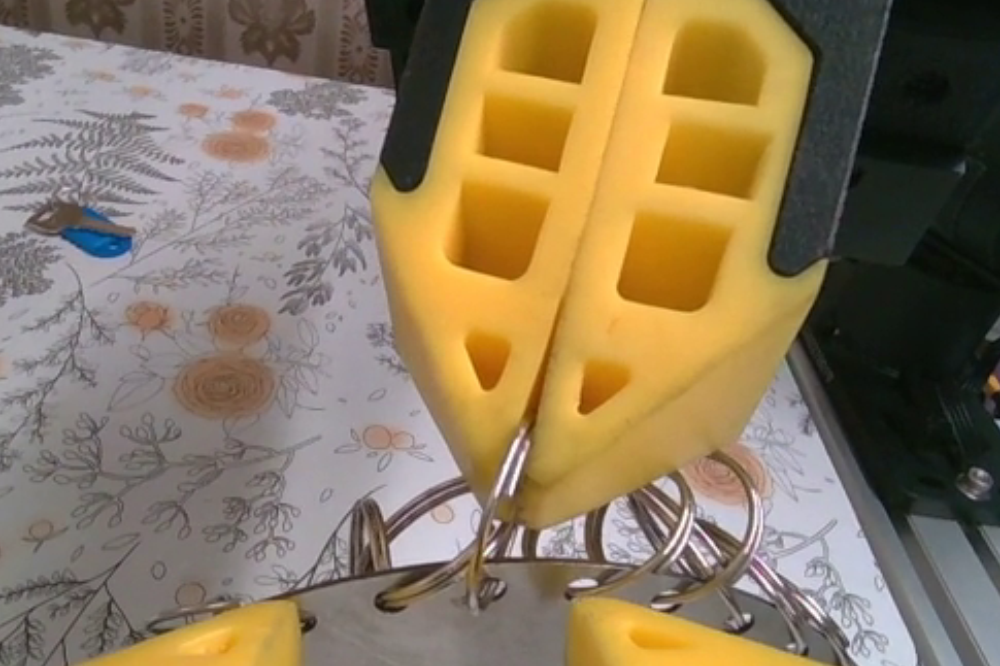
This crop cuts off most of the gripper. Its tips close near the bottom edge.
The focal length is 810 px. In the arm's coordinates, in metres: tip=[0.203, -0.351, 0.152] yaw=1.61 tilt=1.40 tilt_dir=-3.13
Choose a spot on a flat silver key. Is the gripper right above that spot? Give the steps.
Flat silver key: at (434, 646)
Where the gripper would land: (434, 637)
Gap right in the image ~ 0.000 m
Gap up in the image ~ 0.002 m
Image right, in the arm's axes = (cos(yaw), sin(yaw)) = (cos(1.61), sin(1.61)) = (-0.039, 0.999)
Image up, in the arm's axes = (-sin(yaw), cos(yaw)) = (-0.999, -0.039)
Move = gap right * image right + gap up * image up = 0.000 * (-0.039, 0.999) + 0.002 * (-0.999, -0.039) = (-0.002, 0.000) m
Target = tip + move = (0.203, -0.351) + (-0.002, 0.000) = (0.201, -0.351) m
Length of the move = sqrt((-0.002)**2 + 0.000**2) = 0.002 m
Lined up (within 0.02 m)? 0.002 < 0.02, so yes
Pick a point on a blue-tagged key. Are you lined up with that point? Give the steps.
Blue-tagged key: at (83, 229)
Where the gripper would land: (434, 637)
Gap right in the image ~ -0.153 m
Gap up in the image ~ 0.290 m
Image right, in the arm's axes = (cos(yaw), sin(yaw)) = (cos(1.61), sin(1.61)) = (-0.039, 0.999)
Image up, in the arm's axes = (-sin(yaw), cos(yaw)) = (-0.999, -0.039)
Move = gap right * image right + gap up * image up = -0.153 * (-0.039, 0.999) + 0.290 * (-0.999, -0.039) = (-0.284, -0.164) m
Target = tip + move = (0.203, -0.351) + (-0.284, -0.164) = (-0.081, -0.515) m
Length of the move = sqrt((-0.284)**2 + (-0.164)**2) = 0.328 m
Lined up (within 0.02 m)? 0.328 >= 0.02, so no
